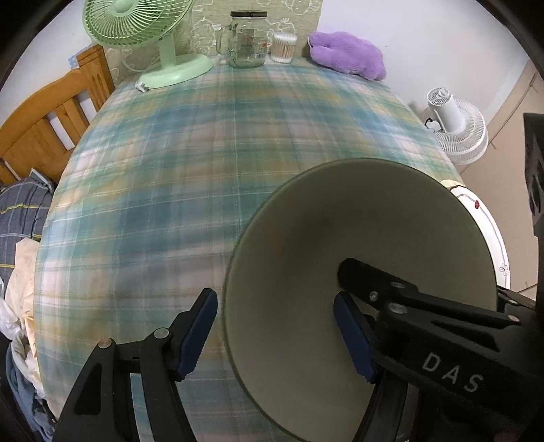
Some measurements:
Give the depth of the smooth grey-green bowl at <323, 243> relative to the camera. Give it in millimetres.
106 millimetres
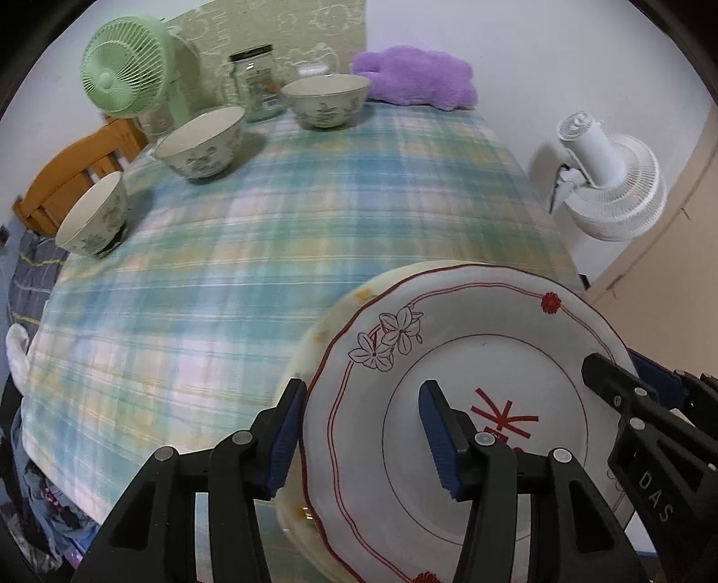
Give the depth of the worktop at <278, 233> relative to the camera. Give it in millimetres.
235 millimetres
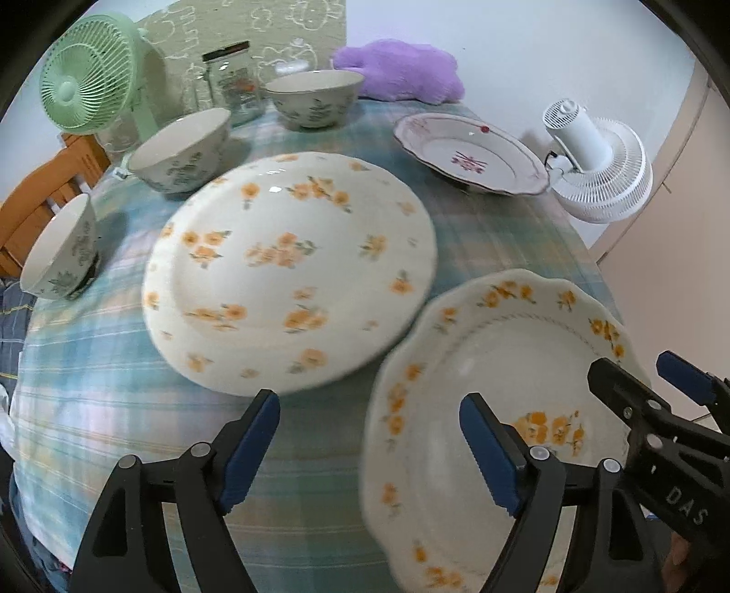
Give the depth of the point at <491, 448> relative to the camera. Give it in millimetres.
79 millimetres
